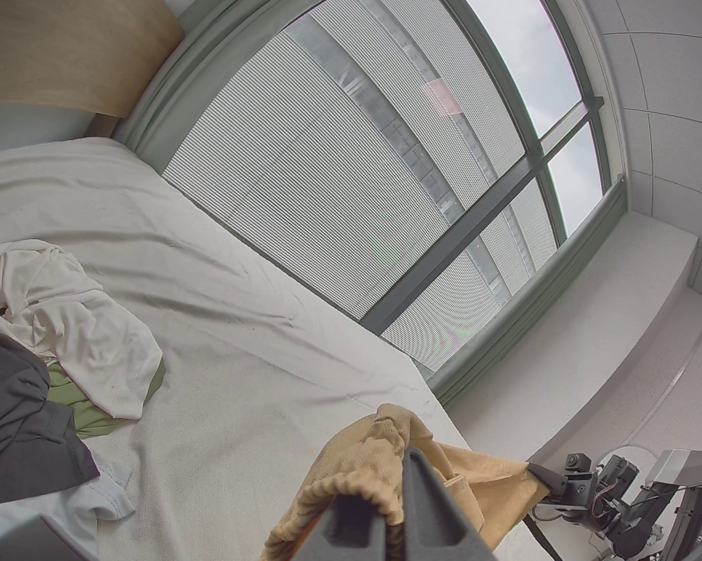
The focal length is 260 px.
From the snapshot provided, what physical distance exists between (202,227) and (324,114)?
723 millimetres

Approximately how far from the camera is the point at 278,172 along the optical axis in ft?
3.714

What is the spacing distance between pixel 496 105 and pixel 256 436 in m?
1.892

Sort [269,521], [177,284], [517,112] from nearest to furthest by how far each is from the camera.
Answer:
[269,521], [177,284], [517,112]

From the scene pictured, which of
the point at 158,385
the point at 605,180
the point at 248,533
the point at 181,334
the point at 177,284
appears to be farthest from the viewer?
the point at 605,180

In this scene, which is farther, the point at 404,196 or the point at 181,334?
the point at 404,196

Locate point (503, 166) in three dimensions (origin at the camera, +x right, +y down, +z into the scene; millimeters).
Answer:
(963, -776, 1434)

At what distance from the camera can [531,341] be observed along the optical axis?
174.4 cm

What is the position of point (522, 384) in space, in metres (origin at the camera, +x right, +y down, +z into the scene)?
(1.320, 0.789, 1.603)

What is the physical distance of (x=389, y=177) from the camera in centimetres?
129.1

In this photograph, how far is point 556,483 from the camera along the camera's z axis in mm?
203

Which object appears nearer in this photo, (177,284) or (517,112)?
(177,284)

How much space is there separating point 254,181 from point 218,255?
48.8cm

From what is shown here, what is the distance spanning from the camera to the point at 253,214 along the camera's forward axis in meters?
1.167

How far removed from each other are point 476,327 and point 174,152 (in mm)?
2078

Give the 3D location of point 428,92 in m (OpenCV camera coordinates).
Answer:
(0.365, -0.994, 1.145)

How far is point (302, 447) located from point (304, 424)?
0.057m

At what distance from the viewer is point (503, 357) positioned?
1827mm

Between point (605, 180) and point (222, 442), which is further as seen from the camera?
point (605, 180)

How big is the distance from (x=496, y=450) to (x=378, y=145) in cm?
215.6

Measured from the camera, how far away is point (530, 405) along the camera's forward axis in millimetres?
1470

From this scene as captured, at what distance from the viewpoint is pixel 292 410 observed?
1.552 ft

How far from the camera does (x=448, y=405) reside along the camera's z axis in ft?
6.012
